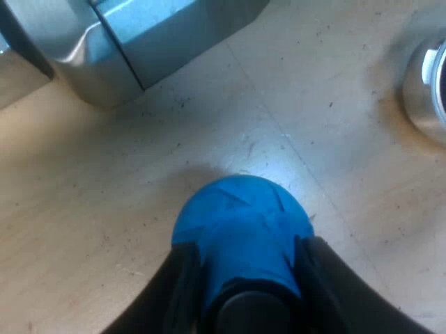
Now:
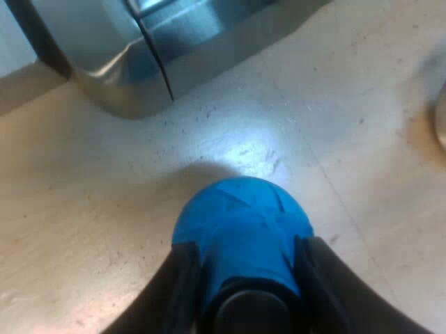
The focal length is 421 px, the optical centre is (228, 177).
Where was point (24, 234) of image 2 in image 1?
[16, 222]
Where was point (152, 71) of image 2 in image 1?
[112, 52]
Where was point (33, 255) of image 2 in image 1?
[24, 240]
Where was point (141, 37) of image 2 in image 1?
[98, 22]
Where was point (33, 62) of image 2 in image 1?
[7, 50]
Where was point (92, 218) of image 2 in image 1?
[78, 205]
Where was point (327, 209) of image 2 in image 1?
[304, 190]
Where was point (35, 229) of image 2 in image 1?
[26, 217]
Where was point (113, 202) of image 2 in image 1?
[97, 189]
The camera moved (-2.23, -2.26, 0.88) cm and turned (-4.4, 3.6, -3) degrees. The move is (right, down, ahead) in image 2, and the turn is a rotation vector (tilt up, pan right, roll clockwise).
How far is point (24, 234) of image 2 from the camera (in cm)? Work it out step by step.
Match in image 1: (16, 222)
Lens distortion: small
With the camera's turn undone = (16, 222) rotated by (4.4, -3.6, 3) degrees = (-19, 178)
Disparity in y = 178 − 234 = -56 px
Pixels from centre = 178 − 177 = 1 px
Depth = (focal length × move down − pixels from centre × move ahead) / disparity = (421 × (-2.26) − 1 × 0.88) / (-56) = (-951.46 − 0.88) / (-56) = -952.34 / (-56) = 17.0 cm
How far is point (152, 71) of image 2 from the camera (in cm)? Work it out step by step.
Match in image 1: (112, 52)
Lens distortion: small
With the camera's turn undone = (112, 52) rotated by (4.4, -3.6, 3) degrees = (87, 6)
Disparity in x = 87 − 152 = -65 px
Pixels from centre = 87 − 228 = -141 px
Depth = (focal length × move right − pixels from centre × move ahead) / disparity = (421 × (-2.23) − (-141) × 0.88) / (-65) = (-938.83 − (-124.08)) / (-65) = -814.75 / (-65) = 12.5 cm
